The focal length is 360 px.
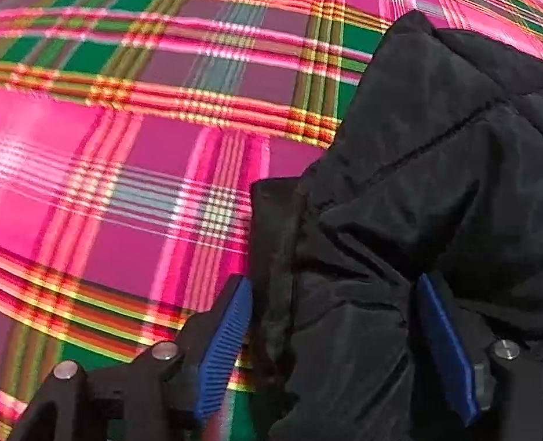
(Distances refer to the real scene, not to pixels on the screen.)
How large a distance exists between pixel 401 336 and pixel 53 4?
0.363 metres

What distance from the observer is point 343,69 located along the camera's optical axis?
0.747 ft

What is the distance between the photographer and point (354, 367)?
0.097 meters

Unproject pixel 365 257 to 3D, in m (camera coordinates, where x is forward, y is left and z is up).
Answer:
(0.112, -0.030, -0.012)

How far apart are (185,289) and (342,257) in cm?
7.4

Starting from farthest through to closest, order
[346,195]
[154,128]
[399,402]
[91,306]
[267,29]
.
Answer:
[267,29] > [154,128] > [91,306] > [346,195] > [399,402]

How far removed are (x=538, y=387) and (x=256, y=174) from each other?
15.7 cm

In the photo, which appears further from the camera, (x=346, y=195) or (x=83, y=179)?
(x=83, y=179)

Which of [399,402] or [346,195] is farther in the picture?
[346,195]

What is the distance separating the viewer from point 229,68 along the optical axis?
0.217 m

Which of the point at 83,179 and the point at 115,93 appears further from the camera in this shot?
the point at 115,93

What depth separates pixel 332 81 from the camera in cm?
22.1

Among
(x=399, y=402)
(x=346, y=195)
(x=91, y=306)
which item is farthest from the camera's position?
(x=91, y=306)

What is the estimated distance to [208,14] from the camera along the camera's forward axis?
242mm

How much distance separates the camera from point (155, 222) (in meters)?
0.165

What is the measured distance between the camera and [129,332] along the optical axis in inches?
5.49

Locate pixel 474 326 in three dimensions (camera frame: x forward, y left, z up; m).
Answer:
(0.080, -0.052, -0.029)

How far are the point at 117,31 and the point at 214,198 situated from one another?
0.166 meters

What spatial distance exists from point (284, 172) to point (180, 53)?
117 mm

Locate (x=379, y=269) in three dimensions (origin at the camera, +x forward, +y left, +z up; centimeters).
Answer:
(11.1, -3.5, -1.6)

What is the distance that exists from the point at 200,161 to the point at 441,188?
0.405ft

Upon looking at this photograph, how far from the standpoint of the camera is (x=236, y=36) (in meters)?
0.232

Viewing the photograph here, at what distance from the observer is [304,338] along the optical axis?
107mm
